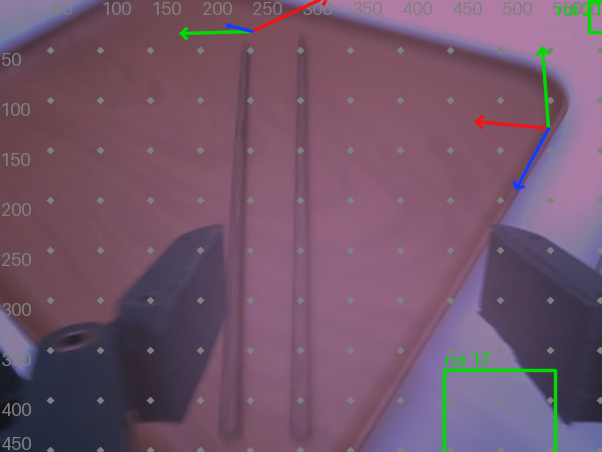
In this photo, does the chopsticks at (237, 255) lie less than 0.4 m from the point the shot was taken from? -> Yes
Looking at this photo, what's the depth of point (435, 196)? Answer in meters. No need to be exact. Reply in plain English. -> 0.19 m or so.
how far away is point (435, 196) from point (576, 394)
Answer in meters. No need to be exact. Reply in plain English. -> About 0.13 m apart.
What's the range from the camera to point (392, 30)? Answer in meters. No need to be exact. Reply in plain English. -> Its depth is about 0.27 m.
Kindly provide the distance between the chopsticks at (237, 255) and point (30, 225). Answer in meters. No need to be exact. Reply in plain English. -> I'd say 0.12 m.
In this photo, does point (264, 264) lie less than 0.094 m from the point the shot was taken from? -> No
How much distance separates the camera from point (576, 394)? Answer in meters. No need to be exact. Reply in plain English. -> I'd estimate 0.07 m.
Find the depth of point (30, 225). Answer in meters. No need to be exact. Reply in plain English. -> Around 0.22 m.
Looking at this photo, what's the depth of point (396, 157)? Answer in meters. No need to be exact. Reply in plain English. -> I'd estimate 0.21 m.
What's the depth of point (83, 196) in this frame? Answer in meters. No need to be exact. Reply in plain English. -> I'd say 0.23 m.
